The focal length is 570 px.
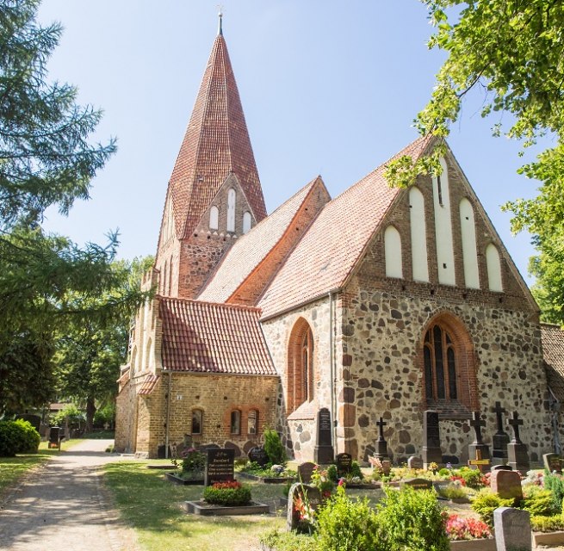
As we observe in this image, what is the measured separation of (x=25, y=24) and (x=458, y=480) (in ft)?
48.0

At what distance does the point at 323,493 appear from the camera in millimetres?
7867

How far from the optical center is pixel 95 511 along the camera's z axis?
30.0 feet

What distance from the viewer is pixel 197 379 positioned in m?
17.8

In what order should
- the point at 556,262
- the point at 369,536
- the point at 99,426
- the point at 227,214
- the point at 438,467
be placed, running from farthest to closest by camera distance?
the point at 99,426
the point at 227,214
the point at 556,262
the point at 438,467
the point at 369,536

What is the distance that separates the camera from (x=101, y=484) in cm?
1255

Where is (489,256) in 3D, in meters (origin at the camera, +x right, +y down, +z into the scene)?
(6.91, -0.62, 18.81)

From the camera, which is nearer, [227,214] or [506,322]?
[506,322]

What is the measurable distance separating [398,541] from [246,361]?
13.7 m

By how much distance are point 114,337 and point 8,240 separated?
3515 cm

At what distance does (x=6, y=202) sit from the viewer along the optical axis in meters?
13.4

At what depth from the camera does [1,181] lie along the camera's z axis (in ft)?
41.9

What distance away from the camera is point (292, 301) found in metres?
18.4

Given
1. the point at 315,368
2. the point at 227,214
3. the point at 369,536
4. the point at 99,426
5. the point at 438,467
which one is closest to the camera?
the point at 369,536

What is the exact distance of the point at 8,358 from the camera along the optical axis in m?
22.8

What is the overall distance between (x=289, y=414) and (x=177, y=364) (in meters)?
3.82

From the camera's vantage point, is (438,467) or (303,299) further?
(303,299)

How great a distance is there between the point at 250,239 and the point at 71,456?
1245 cm

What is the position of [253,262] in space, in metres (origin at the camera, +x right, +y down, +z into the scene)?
(-1.17, -0.55, 23.23)

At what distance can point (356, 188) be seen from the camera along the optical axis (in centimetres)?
2173

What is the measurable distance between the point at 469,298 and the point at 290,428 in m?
6.92

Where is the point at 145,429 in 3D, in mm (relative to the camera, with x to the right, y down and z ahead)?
(-4115, 4649, 17094)

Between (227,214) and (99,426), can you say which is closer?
(227,214)
